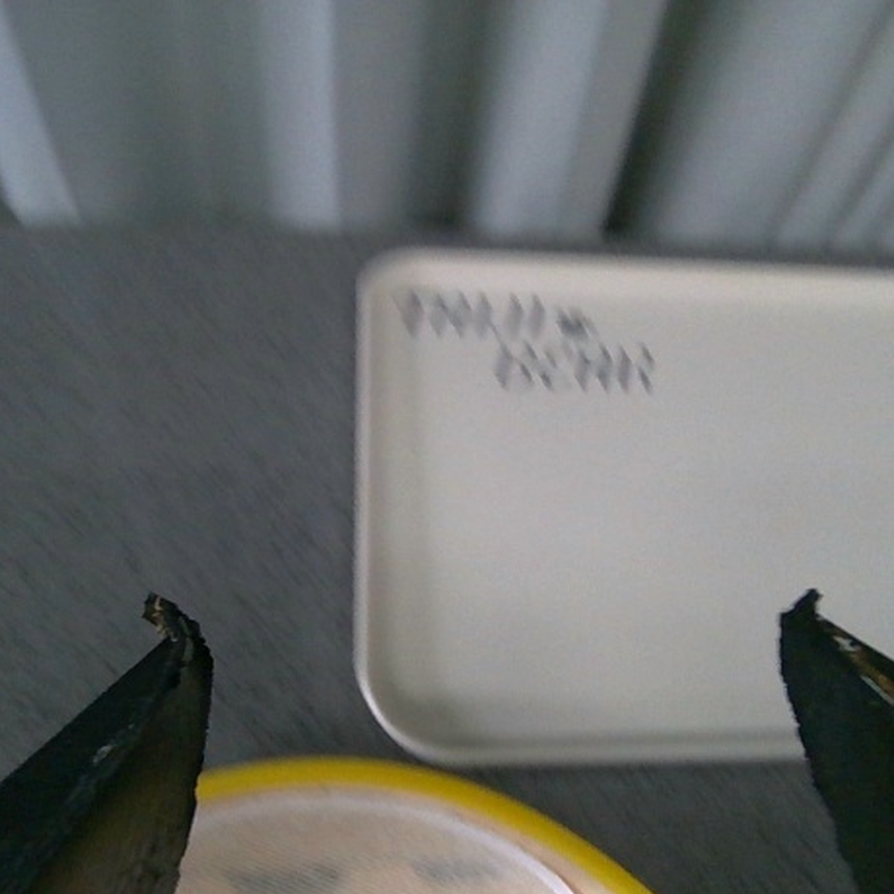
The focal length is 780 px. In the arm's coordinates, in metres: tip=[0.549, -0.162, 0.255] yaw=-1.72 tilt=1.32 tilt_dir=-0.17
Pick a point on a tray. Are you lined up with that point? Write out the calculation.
Tray: pixel (593, 613)
Where the gripper would land if lowered straight down: below the image
Offset right in the image ≈ 0.078 m
Offset up in the image ≈ 0.118 m
Image right, in the arm's axes = (cos(yaw), sin(yaw)) = (cos(-1.72), sin(-1.72)) = (-0.149, -0.989)
Image up, in the arm's axes = (-sin(yaw), cos(yaw)) = (0.989, -0.149)
Move = offset right · image right + offset up · image up = 0.078 · (-0.149, -0.989) + 0.118 · (0.989, -0.149) = (0.105, -0.095) m
Goal = tip + move = (0.549, -0.162) + (0.105, -0.095) = (0.654, -0.257) m
Length of the move = √(0.105² + (-0.095)²) = 0.142 m
Lined up (within 0.02 m)? 0.142 ≥ 0.02, so no
